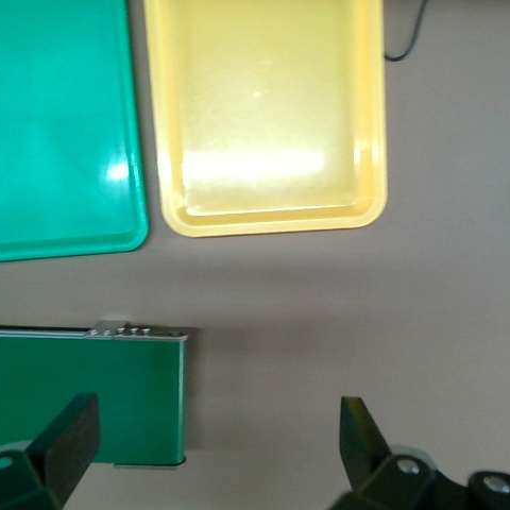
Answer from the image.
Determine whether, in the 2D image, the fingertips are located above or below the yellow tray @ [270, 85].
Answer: In the 2D image, the fingertips are below the yellow tray @ [270, 85].
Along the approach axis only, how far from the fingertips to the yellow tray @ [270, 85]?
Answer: Close to 36 cm.
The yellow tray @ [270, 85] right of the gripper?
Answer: yep
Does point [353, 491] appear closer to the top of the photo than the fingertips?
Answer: Nope.
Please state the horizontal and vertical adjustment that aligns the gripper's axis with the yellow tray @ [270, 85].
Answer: You'd move 4 cm right and 23 cm up.
